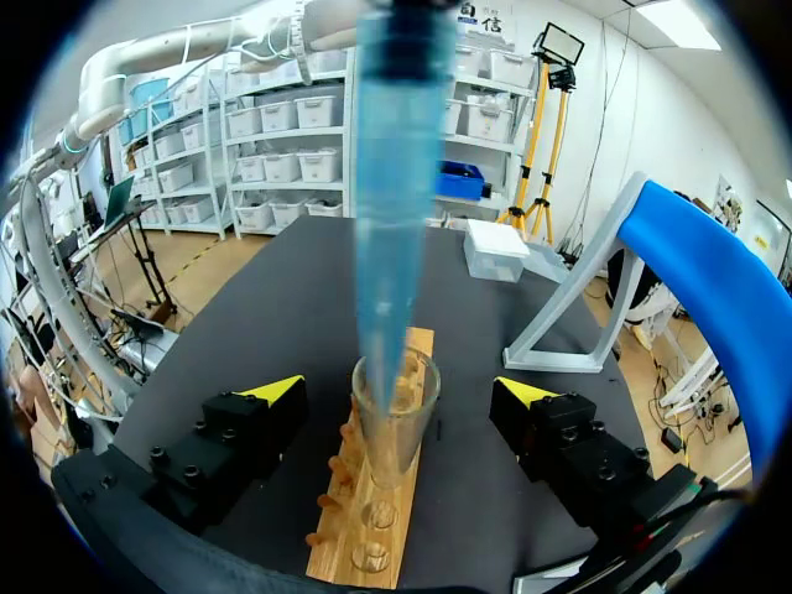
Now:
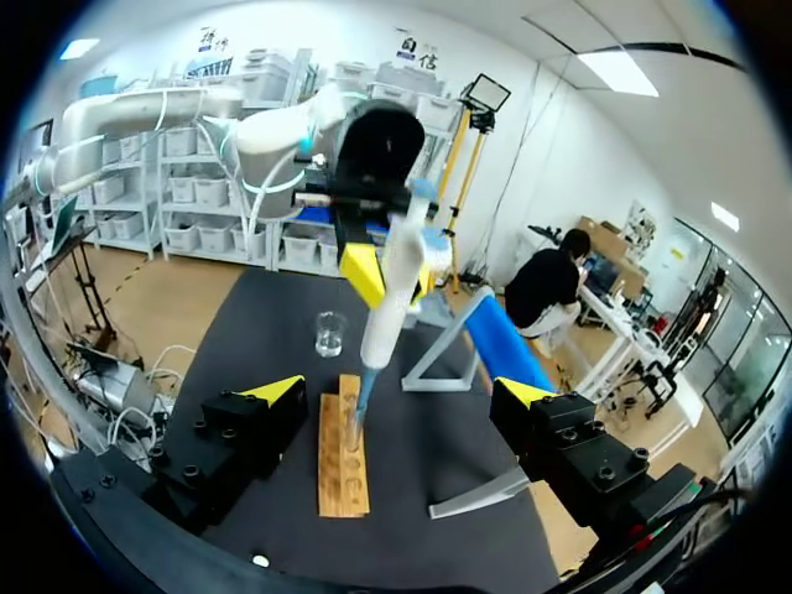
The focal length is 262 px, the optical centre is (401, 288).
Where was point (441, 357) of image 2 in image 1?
[558, 322]
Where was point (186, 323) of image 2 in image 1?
hidden
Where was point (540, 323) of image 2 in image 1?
[646, 304]
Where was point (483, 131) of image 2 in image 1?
[565, 90]
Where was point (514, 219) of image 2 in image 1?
[607, 192]
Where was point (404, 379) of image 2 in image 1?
[507, 351]
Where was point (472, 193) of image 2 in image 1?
[562, 159]
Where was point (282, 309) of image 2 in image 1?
[336, 253]
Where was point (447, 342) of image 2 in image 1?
[588, 274]
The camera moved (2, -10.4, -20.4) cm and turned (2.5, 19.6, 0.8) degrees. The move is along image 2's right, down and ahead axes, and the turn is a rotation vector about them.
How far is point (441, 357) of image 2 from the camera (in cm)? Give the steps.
Match in image 1: (558, 322)
Lens distortion: too large to triangulate
Estimated depth ≈ 65.1 cm
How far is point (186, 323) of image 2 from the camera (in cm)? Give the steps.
Match in image 1: hidden, so can't triangulate
Estimated depth ≈ 130.3 cm
